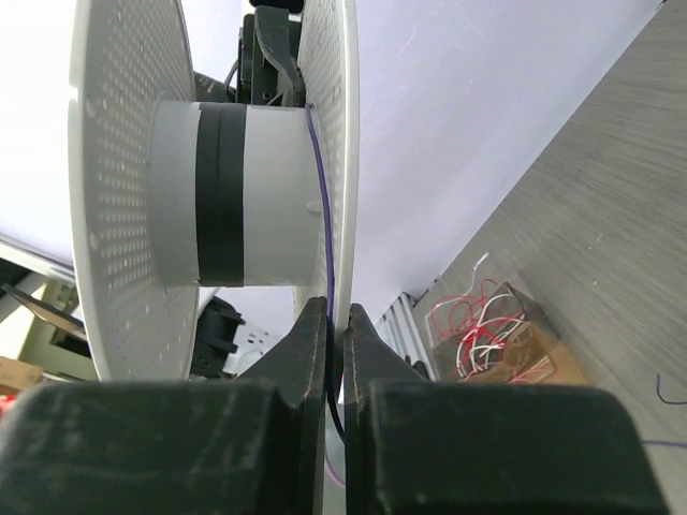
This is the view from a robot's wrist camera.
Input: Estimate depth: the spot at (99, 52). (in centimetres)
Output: Looks like 10.7 cm.
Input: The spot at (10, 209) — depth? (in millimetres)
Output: The spot at (10, 209) sits about 794 mm away.
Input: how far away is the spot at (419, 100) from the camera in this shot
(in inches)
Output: Maybe 29.5 in.
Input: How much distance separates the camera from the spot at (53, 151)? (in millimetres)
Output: It's roughly 745 mm from the lens.
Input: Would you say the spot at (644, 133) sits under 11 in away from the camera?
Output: No.
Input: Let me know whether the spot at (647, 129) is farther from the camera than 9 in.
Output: Yes.
